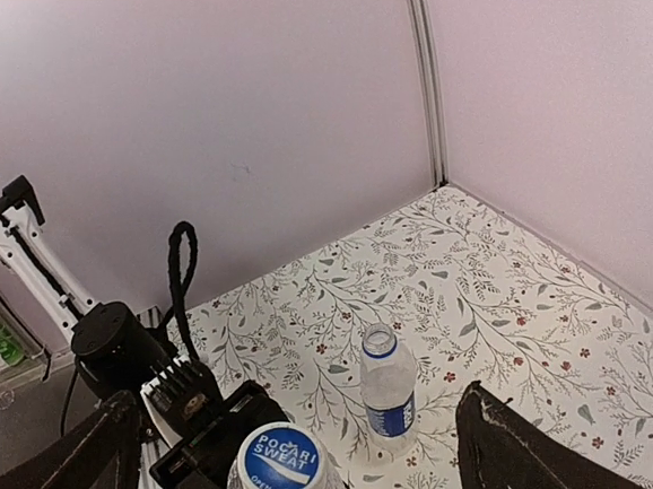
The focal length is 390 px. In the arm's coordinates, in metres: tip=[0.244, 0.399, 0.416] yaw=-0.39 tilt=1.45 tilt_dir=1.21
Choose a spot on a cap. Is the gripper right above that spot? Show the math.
Cap: at (280, 455)
Spot straight below the gripper: (324, 453)
Error right in the picture ~ -0.014 m
Error up in the picture ~ 0.000 m
Picture right, in the arm's axes = (cos(yaw), sin(yaw)) = (cos(-0.39), sin(-0.39)) = (0.925, -0.380)
Picture up, in the arm's axes = (-sin(yaw), cos(yaw)) = (0.380, 0.925)
Move = error right * picture right + error up * picture up = -0.014 * (0.925, -0.380) + 0.000 * (0.380, 0.925) = (-0.013, 0.005) m
Goal = tip + move = (0.244, 0.399) + (-0.013, 0.005) = (0.231, 0.404) m
Length of the move = sqrt((-0.013)**2 + 0.005**2) = 0.014 m
Lined up (within 0.02 m)? 0.014 < 0.02, so yes
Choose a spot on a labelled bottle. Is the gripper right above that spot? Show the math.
Labelled bottle: at (388, 375)
Spot straight below the gripper: (324, 453)
Error right in the picture ~ 0.027 m
Error up in the picture ~ 0.139 m
Picture right, in the arm's axes = (cos(yaw), sin(yaw)) = (cos(-0.39), sin(-0.39)) = (0.925, -0.380)
Picture up, in the arm's axes = (-sin(yaw), cos(yaw)) = (0.380, 0.925)
Move = error right * picture right + error up * picture up = 0.027 * (0.925, -0.380) + 0.139 * (0.380, 0.925) = (0.078, 0.118) m
Goal = tip + move = (0.244, 0.399) + (0.078, 0.118) = (0.322, 0.517) m
Length of the move = sqrt(0.078**2 + 0.118**2) = 0.141 m
Lined up (within 0.02 m)? 0.141 >= 0.02, so no
